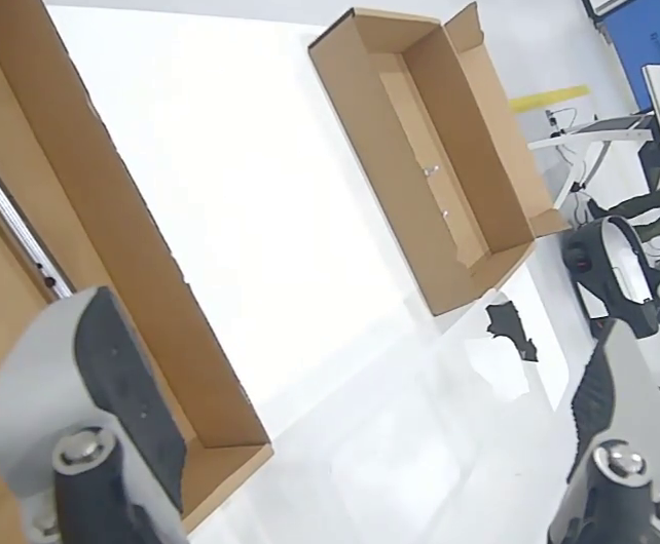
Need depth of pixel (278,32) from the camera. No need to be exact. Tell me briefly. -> Around 0.50 meters.
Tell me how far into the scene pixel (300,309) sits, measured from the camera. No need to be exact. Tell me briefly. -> 0.43 meters.
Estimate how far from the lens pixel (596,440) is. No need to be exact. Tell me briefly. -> Estimated at 0.08 meters.
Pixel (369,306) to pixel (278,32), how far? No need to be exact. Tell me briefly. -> Best guess: 0.29 meters.
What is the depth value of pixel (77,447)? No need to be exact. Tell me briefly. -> About 0.08 meters from the camera.
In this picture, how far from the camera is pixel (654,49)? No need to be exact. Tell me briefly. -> I'd estimate 3.98 meters.
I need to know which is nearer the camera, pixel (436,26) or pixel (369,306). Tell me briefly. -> Looks like pixel (369,306).
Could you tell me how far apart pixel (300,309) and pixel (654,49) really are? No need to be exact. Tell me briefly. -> 4.85 meters or so.
